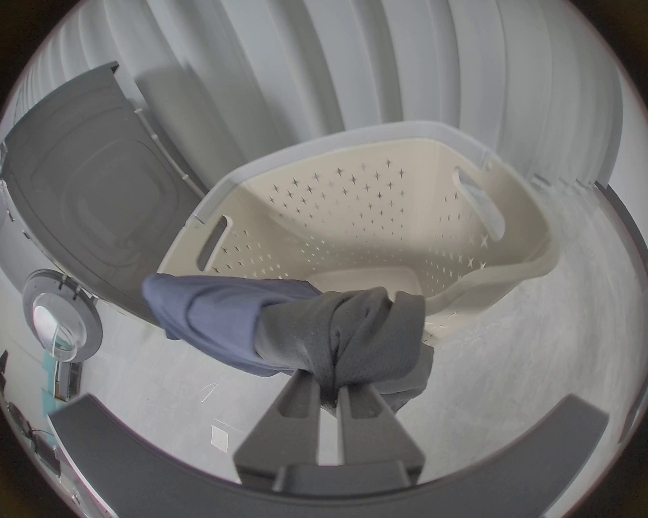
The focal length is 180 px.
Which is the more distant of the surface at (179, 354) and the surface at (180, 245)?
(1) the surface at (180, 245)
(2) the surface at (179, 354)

2

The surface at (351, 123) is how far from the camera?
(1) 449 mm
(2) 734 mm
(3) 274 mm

1

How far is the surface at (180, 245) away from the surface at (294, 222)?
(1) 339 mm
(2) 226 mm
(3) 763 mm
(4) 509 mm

2

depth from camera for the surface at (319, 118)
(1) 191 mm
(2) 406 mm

2

